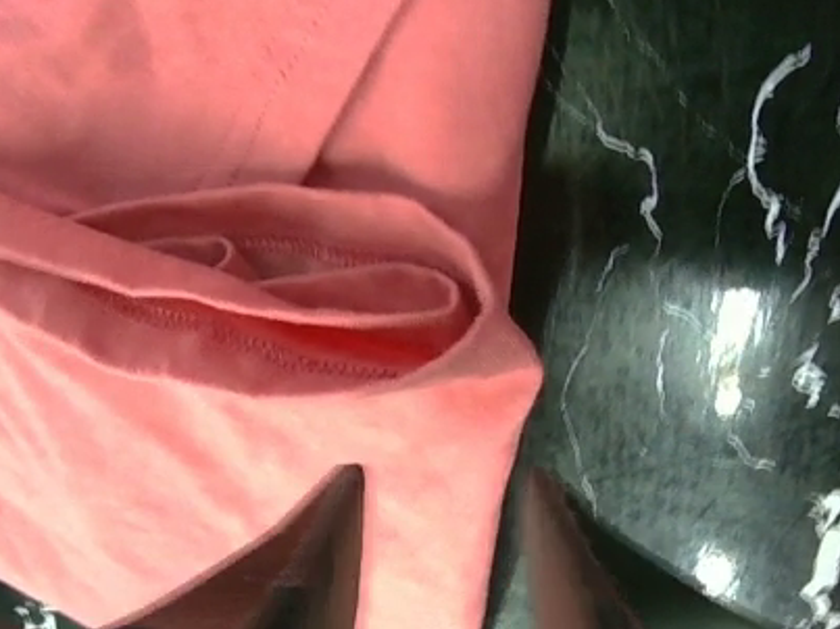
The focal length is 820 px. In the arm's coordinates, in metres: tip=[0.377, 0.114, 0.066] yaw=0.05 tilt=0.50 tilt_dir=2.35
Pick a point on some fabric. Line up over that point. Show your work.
Fabric: pixel (149, 157)
Spot straight below the gripper: (491, 402)
Offset right in the image: about -0.086 m
Offset up in the image: about 0.044 m
Image right, in the arm's axes = (cos(yaw), sin(yaw)) = (cos(0.05), sin(0.05)) = (0.999, 0.050)
Image up, in the arm's axes = (-sin(yaw), cos(yaw)) = (-0.050, 0.999)
Move = offset right * image right + offset up * image up = -0.086 * (0.999, 0.050) + 0.044 * (-0.050, 0.999) = (-0.088, 0.040) m
New position = tip + move = (0.377, 0.114) + (-0.088, 0.040) = (0.289, 0.154) m
Length of the move = sqrt((-0.088)^2 + 0.040^2) = 0.097 m
Already lined up (within 0.02 m)? 0.097 >= 0.02, so no
